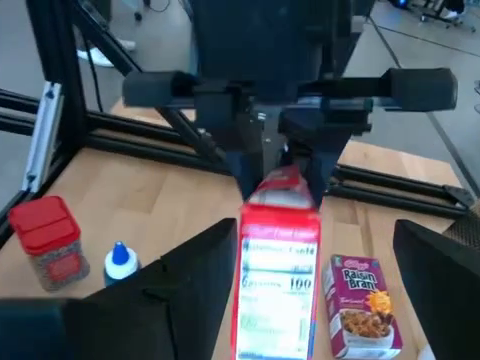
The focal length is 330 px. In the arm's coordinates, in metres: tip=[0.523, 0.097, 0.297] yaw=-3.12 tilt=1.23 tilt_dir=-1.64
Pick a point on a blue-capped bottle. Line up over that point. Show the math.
Blue-capped bottle: at (122, 265)
Spot straight below the gripper: (275, 329)
Gap right in the picture ~ -0.122 m
Gap up in the picture ~ 0.106 m
Picture right, in the arm's axes = (cos(yaw), sin(yaw)) = (cos(-3.12), sin(-3.12)) = (-1.000, -0.022)
Picture up, in the arm's axes = (-sin(yaw), cos(yaw)) = (0.022, -1.000)
Move = gap right * picture right + gap up * picture up = -0.122 * (-1.000, -0.022) + 0.106 * (0.022, -1.000) = (0.124, -0.103) m
Goal = tip + move = (0.523, 0.097) + (0.124, -0.103) = (0.647, -0.006) m
Length of the move = sqrt(0.124**2 + (-0.103)**2) = 0.161 m
Lined up to begin with (within 0.02 m)? 0.161 >= 0.02, so no
